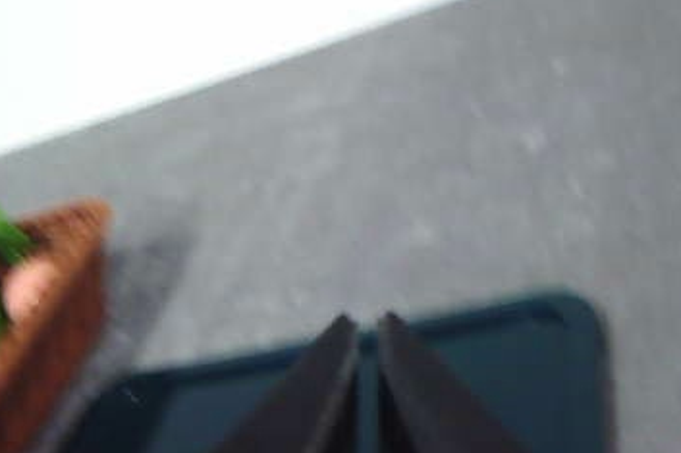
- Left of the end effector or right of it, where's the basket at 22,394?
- Left
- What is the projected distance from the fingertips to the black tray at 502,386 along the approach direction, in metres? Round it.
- Approximately 0.18 m
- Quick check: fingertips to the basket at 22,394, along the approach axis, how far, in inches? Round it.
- Approximately 10 in
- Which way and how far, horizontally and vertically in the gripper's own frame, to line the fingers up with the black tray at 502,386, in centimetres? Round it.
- Right: 6 cm and down: 15 cm
